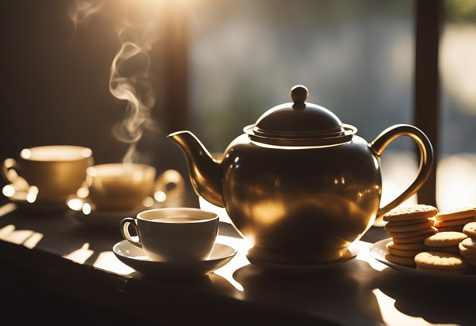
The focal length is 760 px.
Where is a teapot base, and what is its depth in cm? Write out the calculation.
Position in the image: (299, 257)
Endpoints: (247, 255), (350, 257)
Size in the image = √((350 - 247)² + (257 - 255)²) = 103 px
Real size ≈ 11.2 cm
Distance from the camera = focal length · real size / size in the image = 760 · 11.2 / 103 = 82.6 cm
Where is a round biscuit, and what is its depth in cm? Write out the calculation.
Position in the image: (411, 213)
Endpoints: (383, 217), (437, 209)
Size in the image = √((437 - 383)² + (217 - 209)²) = 55 px
Real size ≈ 5.9 cm
Distance from the camera = focal length · real size / size in the image = 760 · 5.9 / 55 = 81.5 cm
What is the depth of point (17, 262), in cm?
98.1
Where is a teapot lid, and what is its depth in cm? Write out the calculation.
Position in the image: (300, 124)
Endpoints: (245, 127), (356, 129)
Size in the image = √((356 - 245)² + (129 - 127)²) = 111 px
Real size ≈ 12.2 cm
Distance from the camera = focal length · real size / size in the image = 760 · 12.2 / 111 = 83.5 cm
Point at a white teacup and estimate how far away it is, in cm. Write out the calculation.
Position in the image: (173, 234)
Endpoints: (120, 231), (216, 235)
Size in the image = √((216 - 120)² + (235 - 231)²) = 96 px
Real size ≈ 10.4 cm
Distance from the camera = focal length · real size / size in the image = 760 · 10.4 / 96 = 82.3 cm
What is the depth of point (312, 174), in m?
0.796
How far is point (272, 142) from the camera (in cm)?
83.5
